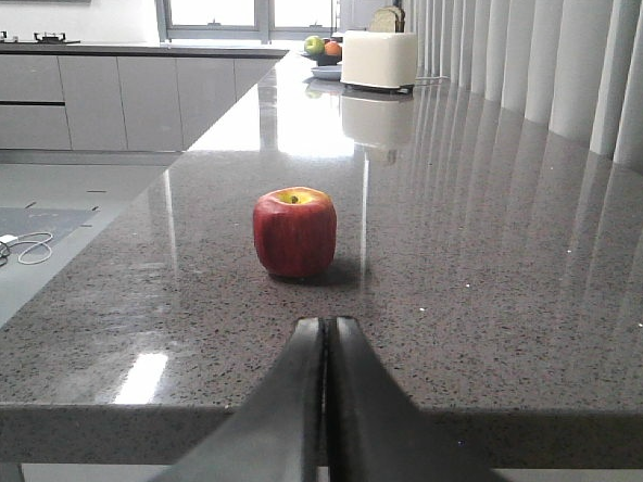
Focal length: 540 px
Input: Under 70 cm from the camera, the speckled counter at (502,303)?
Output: yes
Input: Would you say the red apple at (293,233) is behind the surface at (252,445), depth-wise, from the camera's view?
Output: yes
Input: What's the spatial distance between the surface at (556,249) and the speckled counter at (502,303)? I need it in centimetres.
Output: about 13.1 cm
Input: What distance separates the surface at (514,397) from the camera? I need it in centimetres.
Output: about 30.2 cm
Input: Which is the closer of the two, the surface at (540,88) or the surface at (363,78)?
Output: the surface at (540,88)
